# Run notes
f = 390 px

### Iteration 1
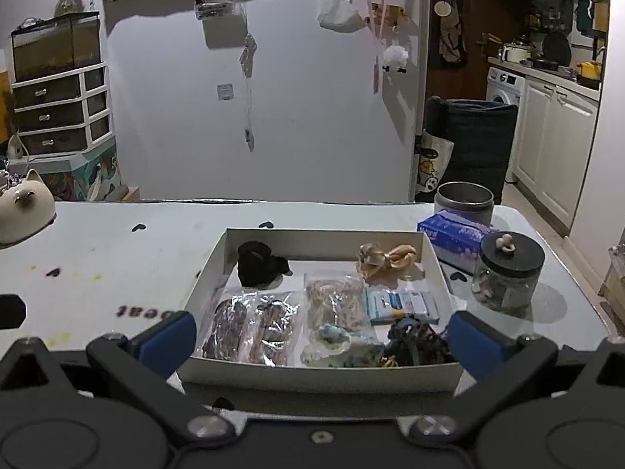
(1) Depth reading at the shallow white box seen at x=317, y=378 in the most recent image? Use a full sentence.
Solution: From the lens, the shallow white box seen at x=317, y=378 in the most recent image is about 378 millimetres away.

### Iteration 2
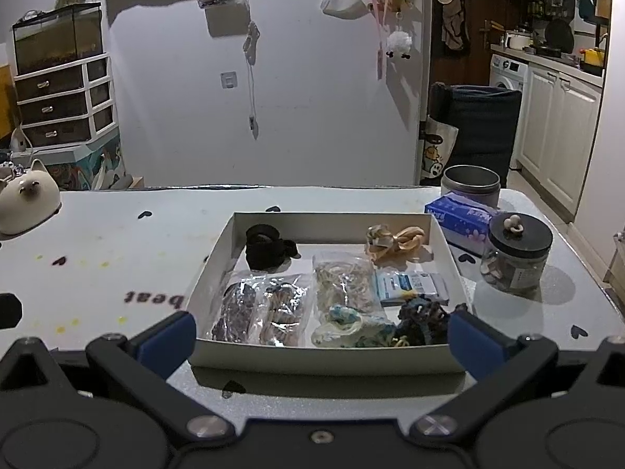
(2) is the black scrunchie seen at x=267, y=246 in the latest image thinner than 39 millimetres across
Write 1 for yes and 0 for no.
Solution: 0
